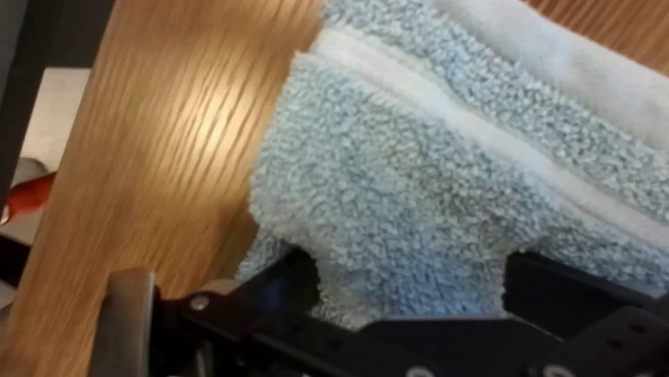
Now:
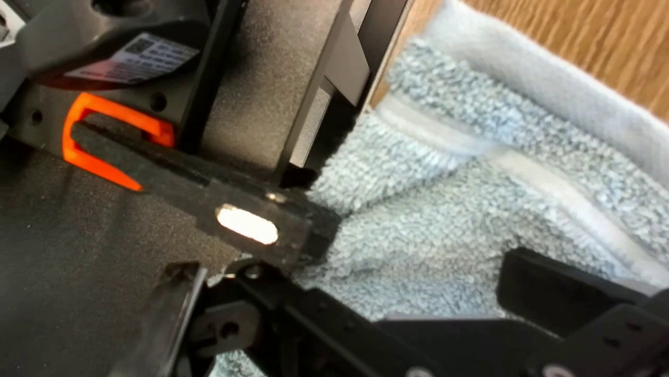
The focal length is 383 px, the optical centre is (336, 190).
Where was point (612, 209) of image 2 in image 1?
out of view
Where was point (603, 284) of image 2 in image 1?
on the gripper
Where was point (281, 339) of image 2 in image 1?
on the gripper
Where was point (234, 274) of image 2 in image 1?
on the gripper
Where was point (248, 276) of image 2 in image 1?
on the gripper
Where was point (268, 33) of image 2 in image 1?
out of view
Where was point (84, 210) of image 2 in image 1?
out of view
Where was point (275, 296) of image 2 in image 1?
on the gripper
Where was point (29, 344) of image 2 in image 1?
out of view
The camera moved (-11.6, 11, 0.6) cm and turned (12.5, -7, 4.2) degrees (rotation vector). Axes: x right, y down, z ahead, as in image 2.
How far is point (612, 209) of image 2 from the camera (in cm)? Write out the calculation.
In image 1: out of view, so can't triangulate
Depth ~ 12.3 cm
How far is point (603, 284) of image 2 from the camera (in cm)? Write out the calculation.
In image 1: it moves with the camera, so can't triangulate
Depth ~ 10.6 cm
